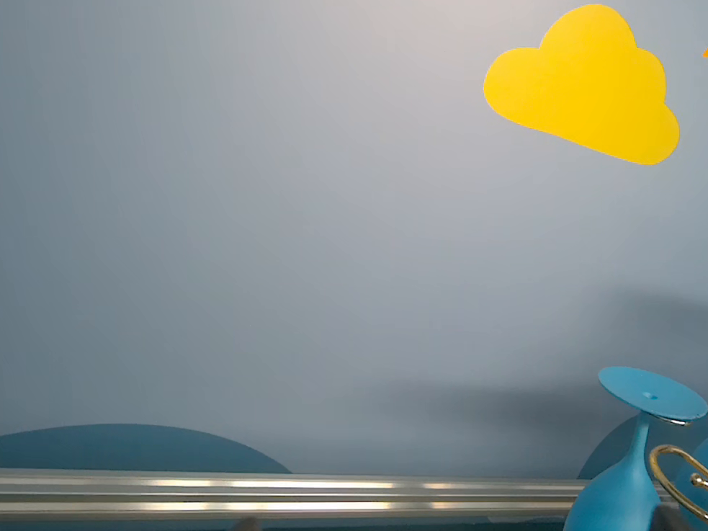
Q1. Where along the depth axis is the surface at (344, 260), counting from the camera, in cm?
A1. 49.3 centimetres

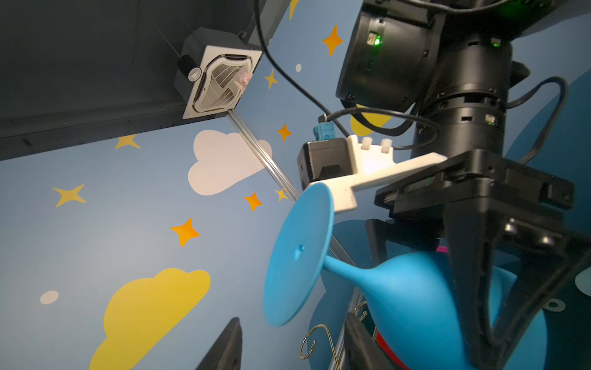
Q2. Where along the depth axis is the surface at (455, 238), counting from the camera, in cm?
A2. 11.2 centimetres

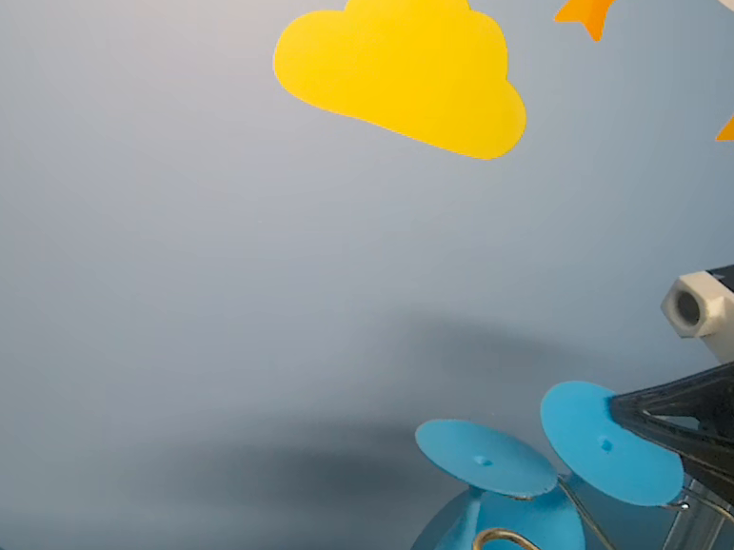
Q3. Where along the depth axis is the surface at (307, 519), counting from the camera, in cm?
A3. 63.6 centimetres

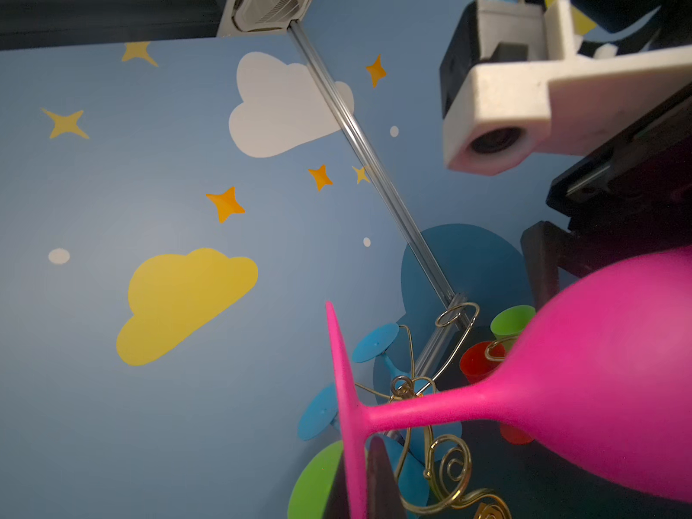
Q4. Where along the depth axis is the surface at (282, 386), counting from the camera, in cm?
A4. 54.1 centimetres

